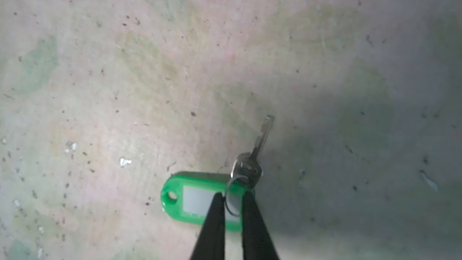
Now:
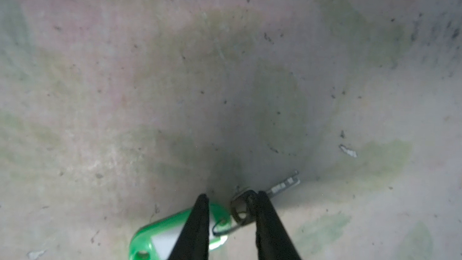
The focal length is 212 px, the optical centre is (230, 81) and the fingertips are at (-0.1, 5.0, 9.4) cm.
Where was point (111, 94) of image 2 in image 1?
[225, 50]
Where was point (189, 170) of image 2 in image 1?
[265, 138]
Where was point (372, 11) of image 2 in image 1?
out of view
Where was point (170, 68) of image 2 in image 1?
[277, 43]
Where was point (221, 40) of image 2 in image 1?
[326, 31]
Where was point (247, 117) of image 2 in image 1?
[331, 106]
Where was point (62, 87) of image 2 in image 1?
[193, 34]
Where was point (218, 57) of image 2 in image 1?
[320, 45]
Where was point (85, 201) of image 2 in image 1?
[175, 132]
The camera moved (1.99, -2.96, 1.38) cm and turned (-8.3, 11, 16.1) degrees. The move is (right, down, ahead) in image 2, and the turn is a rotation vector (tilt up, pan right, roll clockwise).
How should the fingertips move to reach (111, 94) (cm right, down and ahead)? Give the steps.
Match in image 1: (225, 50)
Lens distortion: small
With the camera's turn undone = (225, 50) rotated by (8.3, -11, -16.1) degrees = (170, 25)
Disparity in y = 25 − 94 = -69 px
Pixels from centre = 25 − 81 = -56 px
Depth = (focal length × move down − pixels from centre × move ahead) ÷ disparity = (212 × (-2.96) − (-56) × 1.38) ÷ (-69) = (-627.52 − (-77.28)) ÷ (-69) = -550.24 ÷ (-69) = 8.0 cm
Right of the camera = (x − centre x) × depth ÷ focal length = (111 − 230) × 8.0 ÷ 212 = -4.5 cm
Down from the camera = (y − centre y) × depth ÷ focal length = (94 − 81) × 8.0 ÷ 212 = 0.5 cm
Offset = (right, down, depth) − fingertips = (-4.5, 0.5, 8.0) − (-0.1, 5.0, 9.4) = (-4.4, -4.5, -1.4) cm
If I closed now, would that point be between the fingertips? no
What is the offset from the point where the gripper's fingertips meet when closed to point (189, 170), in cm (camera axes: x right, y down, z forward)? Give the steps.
Match in image 1: (265, 138)
Lens distortion: small
With the camera's turn undone = (265, 138) rotated by (8.3, -11, -16.1) degrees = (234, 100)
Disparity in y = 100 − 170 = -70 px
Pixels from centre = 100 − 81 = 19 px
Depth = (focal length × move down − pixels from centre × move ahead) ÷ disparity = (212 × (-2.96) − 19 × 1.38) ÷ (-70) = (-627.52 − 26.22) ÷ (-70) = -653.74 ÷ (-70) = 9.3 cm
Right of the camera ≈ -1.8 cm
Down from the camera ≈ 3.7 cm
Offset = (right, down, depth) − fingertips = (-1.8, 3.7, 9.3) − (-0.1, 5.0, 9.4) = (-1.7, -1.3, -0.1) cm
If I closed now, would that point be between the fingertips? maybe
